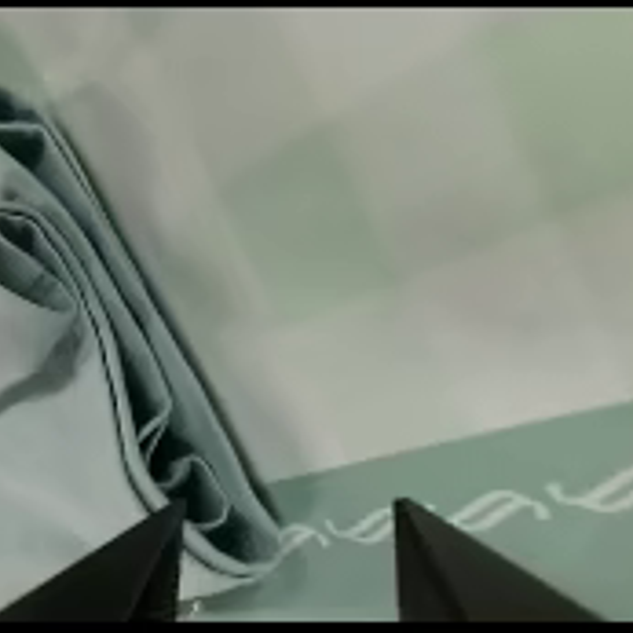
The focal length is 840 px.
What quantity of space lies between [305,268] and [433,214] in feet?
0.134

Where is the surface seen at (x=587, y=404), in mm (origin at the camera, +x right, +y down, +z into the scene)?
(61, 20, 190)

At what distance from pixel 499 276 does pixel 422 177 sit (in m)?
0.028

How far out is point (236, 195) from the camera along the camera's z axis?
225 millimetres

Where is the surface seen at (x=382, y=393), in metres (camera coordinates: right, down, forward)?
(0.017, 0.020, 0.220)

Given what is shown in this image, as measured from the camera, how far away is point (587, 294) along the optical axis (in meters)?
0.181

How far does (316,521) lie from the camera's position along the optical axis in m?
0.253

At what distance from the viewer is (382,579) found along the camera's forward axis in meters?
0.242

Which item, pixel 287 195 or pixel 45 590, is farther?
pixel 287 195

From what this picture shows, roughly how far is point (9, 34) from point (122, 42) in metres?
0.046

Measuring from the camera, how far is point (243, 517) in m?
0.256

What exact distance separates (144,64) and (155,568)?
0.136 metres

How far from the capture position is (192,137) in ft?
0.743

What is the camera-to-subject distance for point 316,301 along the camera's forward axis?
22.2cm

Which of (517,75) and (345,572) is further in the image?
(345,572)

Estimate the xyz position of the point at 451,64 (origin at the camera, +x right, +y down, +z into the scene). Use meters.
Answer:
(0.028, -0.053, 0.181)

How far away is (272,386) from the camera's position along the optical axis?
0.794 ft

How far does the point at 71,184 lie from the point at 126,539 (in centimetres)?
12.0

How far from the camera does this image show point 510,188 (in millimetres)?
182

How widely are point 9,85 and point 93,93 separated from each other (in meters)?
0.037
